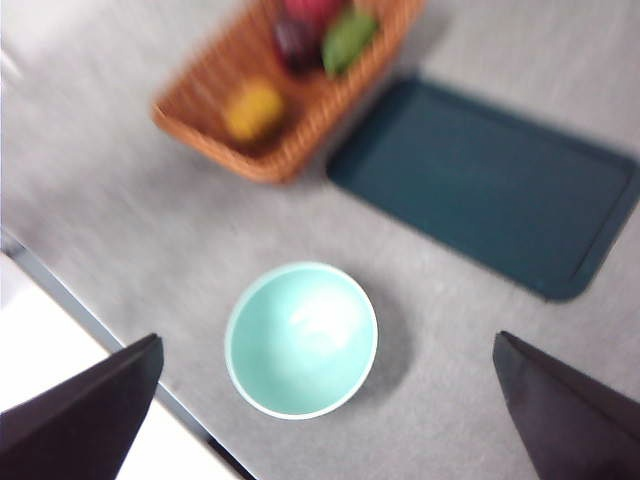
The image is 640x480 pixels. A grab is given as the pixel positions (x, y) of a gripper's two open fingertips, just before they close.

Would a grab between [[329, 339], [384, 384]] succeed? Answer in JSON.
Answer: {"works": true}

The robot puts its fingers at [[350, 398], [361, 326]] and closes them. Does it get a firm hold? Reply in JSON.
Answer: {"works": false, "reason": "too_narrow"}

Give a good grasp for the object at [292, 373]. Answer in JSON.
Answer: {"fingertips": [[313, 343], [320, 440]]}

